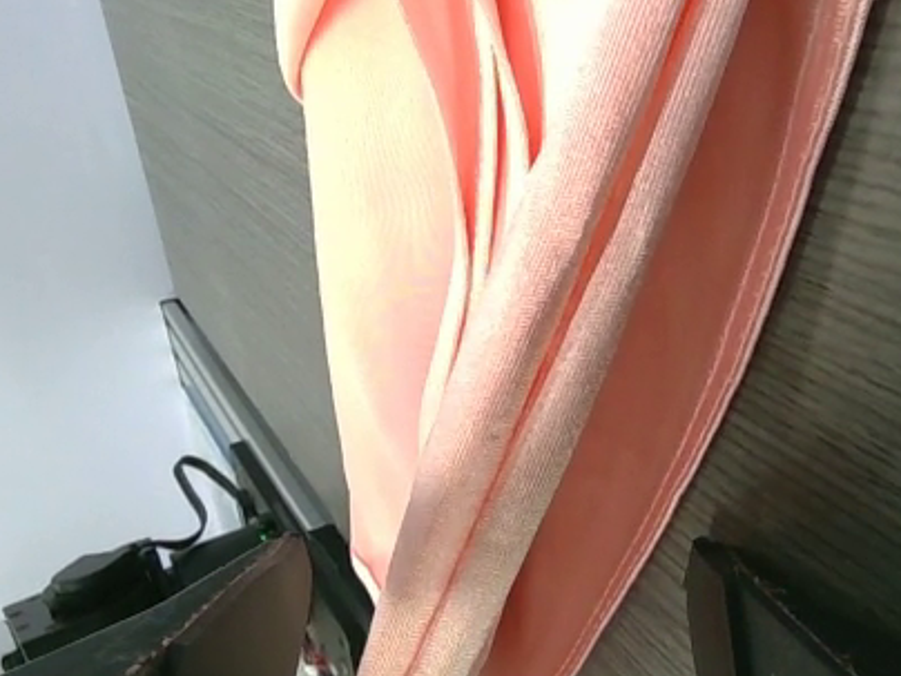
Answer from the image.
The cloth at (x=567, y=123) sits 7 centimeters from the gripper's fingertips.
